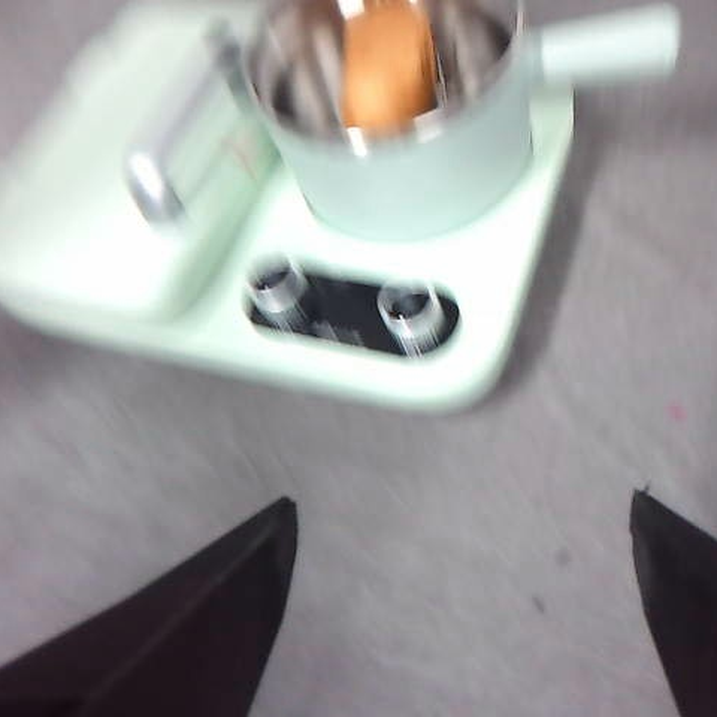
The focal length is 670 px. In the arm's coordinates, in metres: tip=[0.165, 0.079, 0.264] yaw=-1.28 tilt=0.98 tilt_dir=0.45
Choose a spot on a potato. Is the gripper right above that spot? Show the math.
Potato: at (384, 63)
Where the gripper would land: (578, 701)
Error right in the picture ~ -0.063 m
Error up in the picture ~ 0.288 m
Picture right, in the arm's axes = (cos(yaw), sin(yaw)) = (cos(-1.28), sin(-1.28)) = (0.287, -0.958)
Picture up, in the arm's axes = (-sin(yaw), cos(yaw)) = (0.958, 0.287)
Move = error right * picture right + error up * picture up = -0.063 * (0.287, -0.958) + 0.288 * (0.958, 0.287) = (0.258, 0.143) m
Goal = tip + move = (0.165, 0.079) + (0.258, 0.143) = (0.423, 0.222) m
Length of the move = sqrt(0.258**2 + 0.143**2) = 0.295 m
Lined up (within 0.02 m)? 0.295 >= 0.02, so no
